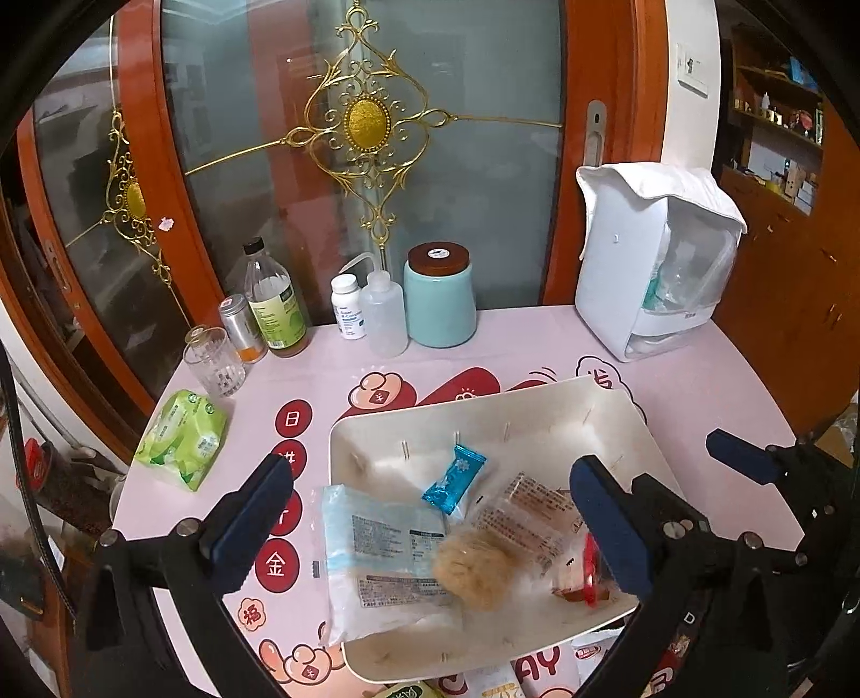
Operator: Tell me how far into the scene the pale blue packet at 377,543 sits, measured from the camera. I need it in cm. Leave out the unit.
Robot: 22.6
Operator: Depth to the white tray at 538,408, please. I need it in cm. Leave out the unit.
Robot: 35.2
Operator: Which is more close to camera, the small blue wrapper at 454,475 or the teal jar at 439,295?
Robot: small blue wrapper
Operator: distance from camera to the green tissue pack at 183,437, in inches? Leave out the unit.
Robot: 13.8
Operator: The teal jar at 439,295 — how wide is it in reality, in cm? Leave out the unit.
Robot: 10.0
